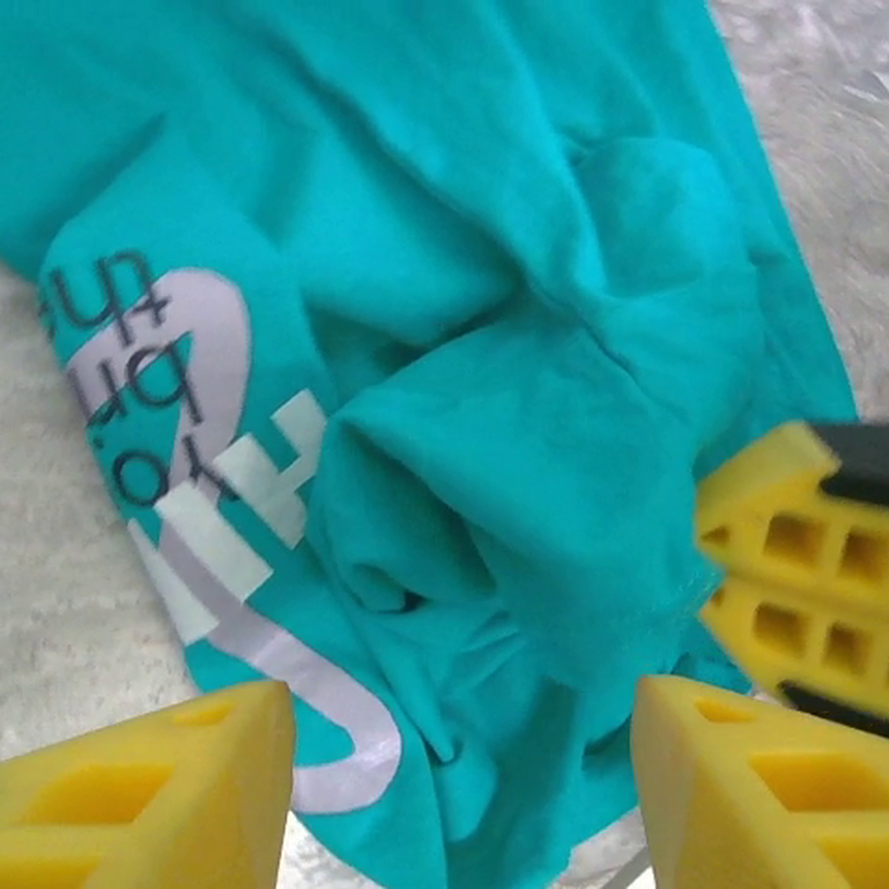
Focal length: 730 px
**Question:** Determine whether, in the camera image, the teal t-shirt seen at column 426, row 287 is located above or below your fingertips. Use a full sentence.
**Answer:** The teal t-shirt seen at column 426, row 287 appears above the fingertips in the camera image.

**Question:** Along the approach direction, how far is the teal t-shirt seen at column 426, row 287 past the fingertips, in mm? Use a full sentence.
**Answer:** Counting only the direction the gripper points, the teal t-shirt is ahead of the jaw tips by 118 millimeters.

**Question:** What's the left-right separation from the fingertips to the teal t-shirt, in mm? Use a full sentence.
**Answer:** The left/right gap between the gripper fingers and the teal t-shirt measures 9 millimeters left.

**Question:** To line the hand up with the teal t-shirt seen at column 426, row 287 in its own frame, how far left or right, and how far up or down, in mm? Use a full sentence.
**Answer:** The sideways and vertical offset from the gripper's axis to the teal t-shirt seen at column 426, row 287 is 9 millimeters left and 27 millimeters up.

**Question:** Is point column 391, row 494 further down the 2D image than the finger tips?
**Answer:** No.

